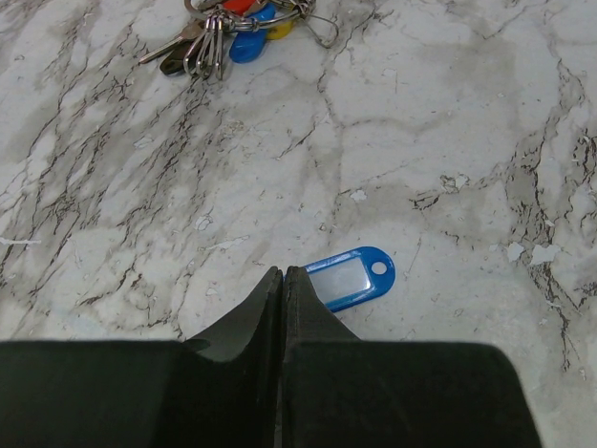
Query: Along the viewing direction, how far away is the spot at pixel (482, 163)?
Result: Somewhere near 16.9cm.
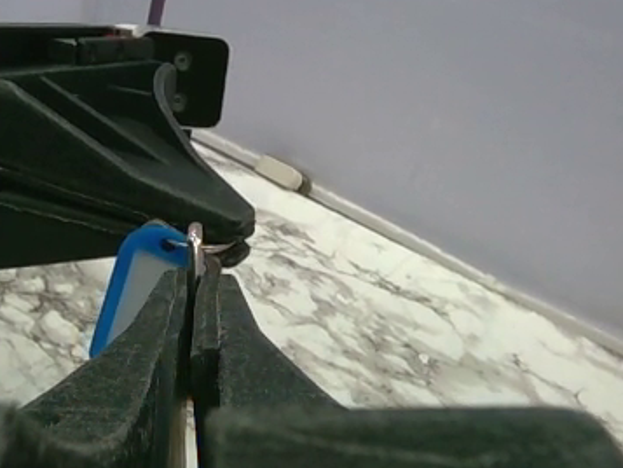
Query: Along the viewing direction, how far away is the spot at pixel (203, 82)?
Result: Somewhere near 29.8cm.
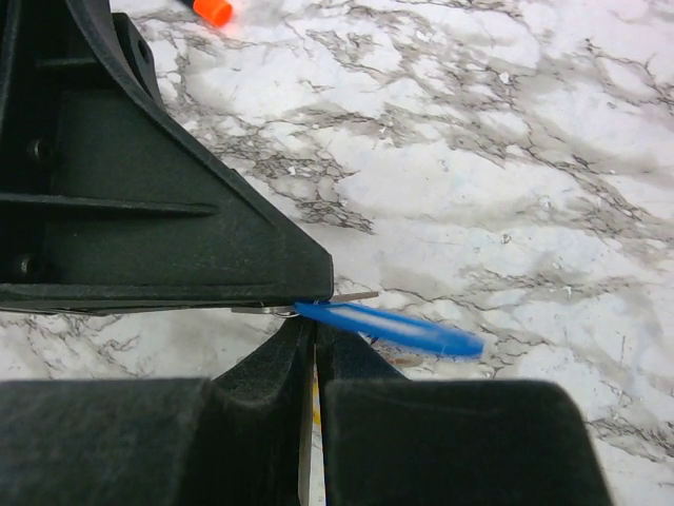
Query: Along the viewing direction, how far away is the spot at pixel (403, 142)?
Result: Somewhere near 35.5cm.
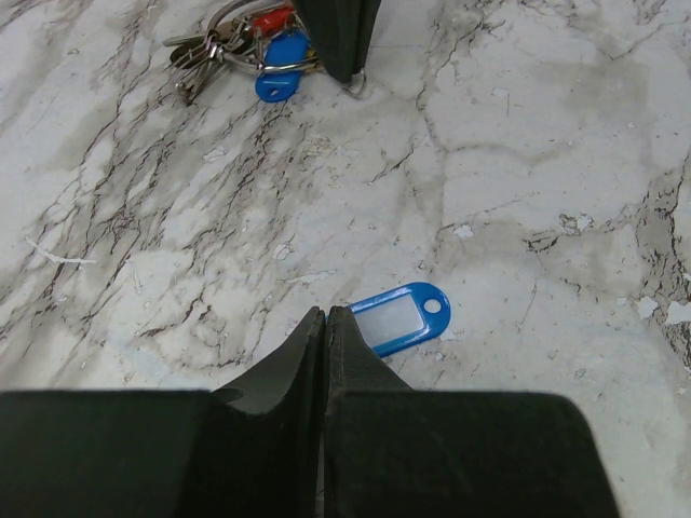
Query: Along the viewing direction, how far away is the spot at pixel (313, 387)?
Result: Somewhere near 8.5cm.
